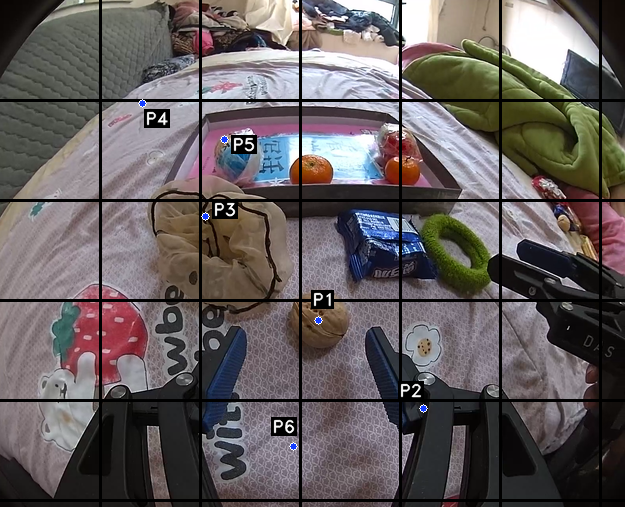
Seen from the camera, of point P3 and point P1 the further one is point P3.
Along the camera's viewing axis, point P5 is 20.4 centimetres out.
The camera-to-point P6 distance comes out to 10.5 centimetres.
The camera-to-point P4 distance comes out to 43.8 centimetres.
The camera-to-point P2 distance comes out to 6.2 centimetres.
